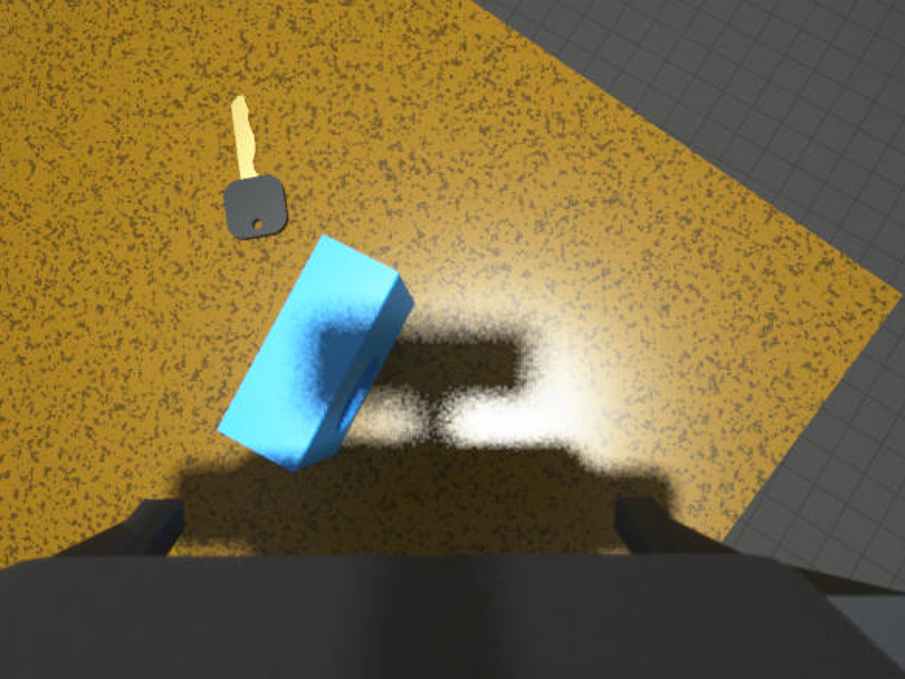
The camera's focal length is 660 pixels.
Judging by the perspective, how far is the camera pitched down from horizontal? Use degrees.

85

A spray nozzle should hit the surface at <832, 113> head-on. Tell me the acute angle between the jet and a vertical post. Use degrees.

0

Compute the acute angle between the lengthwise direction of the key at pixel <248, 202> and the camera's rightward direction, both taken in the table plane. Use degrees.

80

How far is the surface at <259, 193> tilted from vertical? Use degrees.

90

